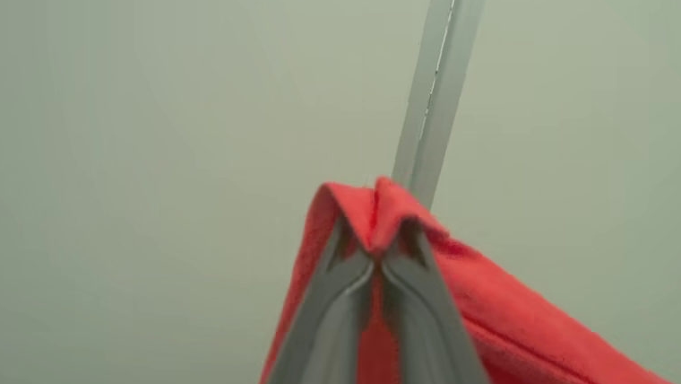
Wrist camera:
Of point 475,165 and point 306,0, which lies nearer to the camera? point 306,0
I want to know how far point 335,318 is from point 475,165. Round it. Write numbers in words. fifty-nine centimetres
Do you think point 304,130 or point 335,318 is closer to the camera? point 335,318
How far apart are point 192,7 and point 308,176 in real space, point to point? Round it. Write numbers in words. twenty-four centimetres
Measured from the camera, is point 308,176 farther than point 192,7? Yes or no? yes
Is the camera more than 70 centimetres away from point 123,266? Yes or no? no
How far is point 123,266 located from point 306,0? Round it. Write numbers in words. thirty-nine centimetres
